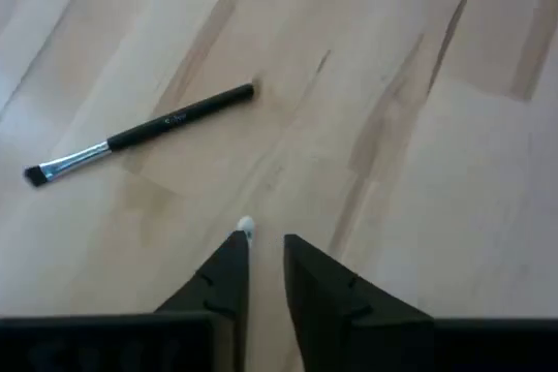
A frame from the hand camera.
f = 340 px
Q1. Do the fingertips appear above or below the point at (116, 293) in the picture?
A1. Above

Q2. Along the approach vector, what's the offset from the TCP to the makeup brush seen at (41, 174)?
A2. About 8.0 cm

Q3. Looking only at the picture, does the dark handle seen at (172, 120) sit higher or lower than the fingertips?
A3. Higher

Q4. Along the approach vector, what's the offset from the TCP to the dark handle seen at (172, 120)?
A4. About 8.6 cm

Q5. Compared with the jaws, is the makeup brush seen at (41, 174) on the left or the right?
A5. Left

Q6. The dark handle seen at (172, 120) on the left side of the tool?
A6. Yes

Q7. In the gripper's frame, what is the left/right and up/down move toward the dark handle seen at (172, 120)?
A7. Left: 4.6 cm / up: 2.8 cm

